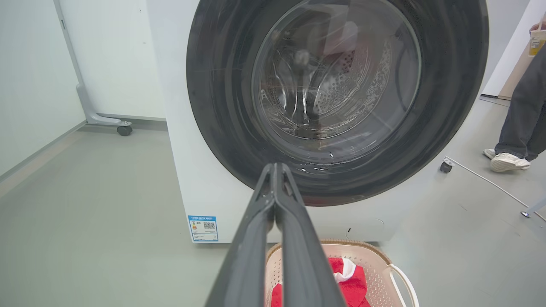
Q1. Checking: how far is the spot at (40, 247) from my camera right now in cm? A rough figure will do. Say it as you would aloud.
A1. Forty-nine centimetres

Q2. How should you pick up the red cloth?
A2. Pinch a loose fold and lift gently.

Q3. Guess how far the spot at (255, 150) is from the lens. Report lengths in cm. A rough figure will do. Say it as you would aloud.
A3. Forty-two centimetres

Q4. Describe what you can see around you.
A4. A white front-loading washing machine with a dark-rimmed round door stands on a grey floor, with a blue and white label near its lower corner. In front of it is a pale pinkish basket holding red and white fabric, partly behind your gripper. On the right, part of a person in dark trousers and light shoes is visible, and there are white panels on the left.

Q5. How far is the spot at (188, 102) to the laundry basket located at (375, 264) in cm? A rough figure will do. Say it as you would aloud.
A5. Fifty-three centimetres

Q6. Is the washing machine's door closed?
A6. Yes, the round door is shut.

